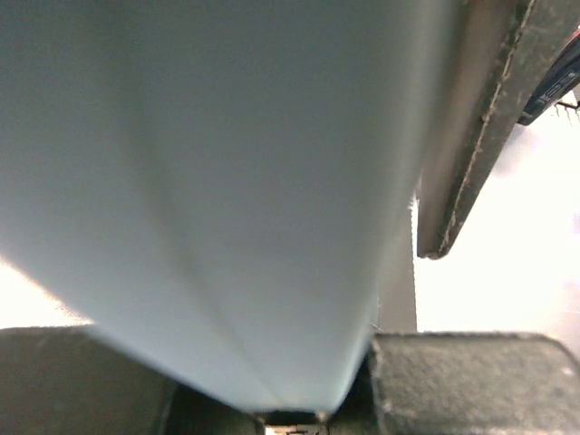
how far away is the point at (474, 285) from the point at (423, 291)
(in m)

0.093 m

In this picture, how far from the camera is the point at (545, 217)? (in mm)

654 mm

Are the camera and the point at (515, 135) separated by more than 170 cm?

no

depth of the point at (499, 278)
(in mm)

567 mm

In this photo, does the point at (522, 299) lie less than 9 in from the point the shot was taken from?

no

